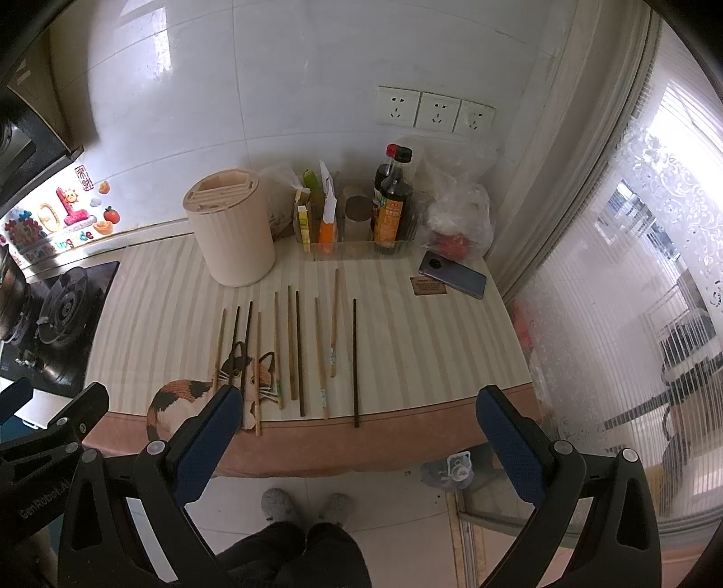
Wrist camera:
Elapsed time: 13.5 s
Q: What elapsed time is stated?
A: The stated elapsed time is 13.5 seconds.
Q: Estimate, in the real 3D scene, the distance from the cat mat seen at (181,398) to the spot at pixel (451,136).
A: That's roughly 83.8 centimetres.
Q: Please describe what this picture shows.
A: The picture shows a kitchen counter with several chopsticks laid out on a striped mat, with a lidded container, bottles and a phone behind them and a stove to the left.
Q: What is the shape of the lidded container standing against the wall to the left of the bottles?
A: The container is roughly cylindrical.
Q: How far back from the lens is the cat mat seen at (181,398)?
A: The depth is 43.4 centimetres.
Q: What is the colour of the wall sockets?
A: White
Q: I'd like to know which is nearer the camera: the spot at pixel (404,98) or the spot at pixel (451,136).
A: The spot at pixel (404,98) is nearer.
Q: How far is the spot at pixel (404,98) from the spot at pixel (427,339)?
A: 52.7 centimetres or so.
